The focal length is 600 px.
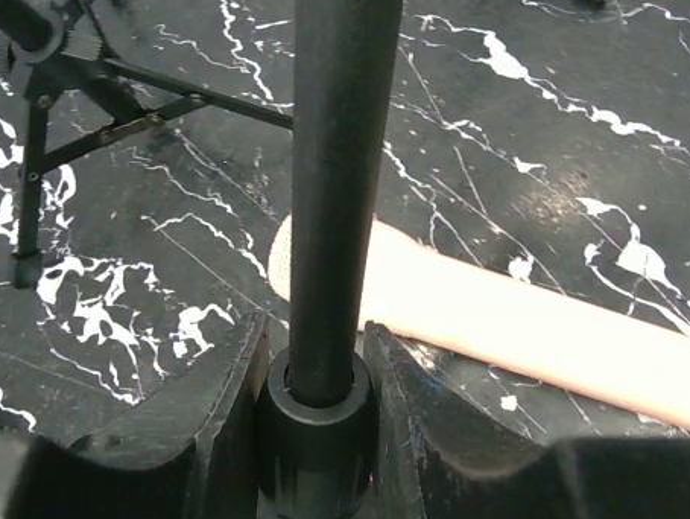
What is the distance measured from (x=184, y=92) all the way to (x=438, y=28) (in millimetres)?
127

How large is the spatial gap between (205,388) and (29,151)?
205mm

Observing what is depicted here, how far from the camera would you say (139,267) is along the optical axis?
29.3 cm

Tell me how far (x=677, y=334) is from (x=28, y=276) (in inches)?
11.44

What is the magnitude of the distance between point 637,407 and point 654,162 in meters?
0.10

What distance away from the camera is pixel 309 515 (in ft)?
0.39

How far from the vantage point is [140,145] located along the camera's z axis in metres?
0.31

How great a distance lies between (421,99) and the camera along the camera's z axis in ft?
0.93

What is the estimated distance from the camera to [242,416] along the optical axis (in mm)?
97

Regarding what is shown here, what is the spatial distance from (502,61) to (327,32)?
9.11 inches

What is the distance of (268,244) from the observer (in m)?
0.28

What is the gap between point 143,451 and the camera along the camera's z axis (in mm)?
67

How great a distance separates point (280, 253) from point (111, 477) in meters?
0.20

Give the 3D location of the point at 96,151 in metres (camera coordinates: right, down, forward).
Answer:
(-0.133, -0.058, 0.312)

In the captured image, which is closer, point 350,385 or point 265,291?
point 350,385

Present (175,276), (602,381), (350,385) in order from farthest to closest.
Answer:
(175,276) > (602,381) > (350,385)

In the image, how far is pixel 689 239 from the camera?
0.25m

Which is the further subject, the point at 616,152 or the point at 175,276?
the point at 175,276

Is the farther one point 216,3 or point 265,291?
point 216,3

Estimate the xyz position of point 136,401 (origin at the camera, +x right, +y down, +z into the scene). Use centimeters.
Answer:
(-9.9, 6.7, 27.9)

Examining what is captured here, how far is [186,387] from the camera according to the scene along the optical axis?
9.7 centimetres

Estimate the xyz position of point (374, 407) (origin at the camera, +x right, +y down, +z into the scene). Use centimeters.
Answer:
(0.6, 2.9, 11.6)

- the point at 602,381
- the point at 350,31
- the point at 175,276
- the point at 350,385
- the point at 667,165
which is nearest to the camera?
the point at 350,31
